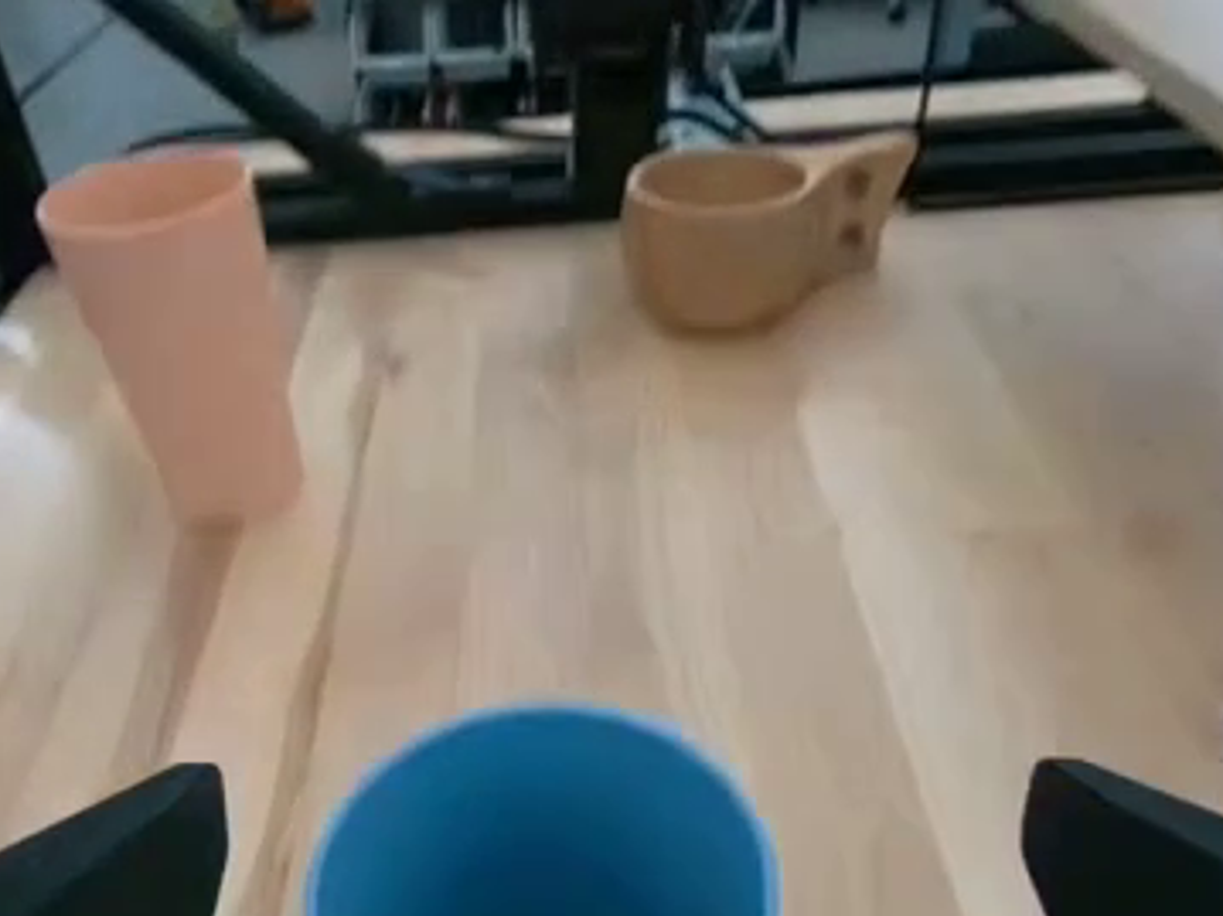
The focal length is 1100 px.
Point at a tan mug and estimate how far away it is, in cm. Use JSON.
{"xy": [751, 219], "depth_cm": 49.1}
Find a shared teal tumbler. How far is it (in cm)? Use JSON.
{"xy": [546, 863], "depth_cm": 24.2}
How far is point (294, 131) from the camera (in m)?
0.611
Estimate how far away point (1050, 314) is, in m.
0.525
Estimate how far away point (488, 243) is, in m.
0.640
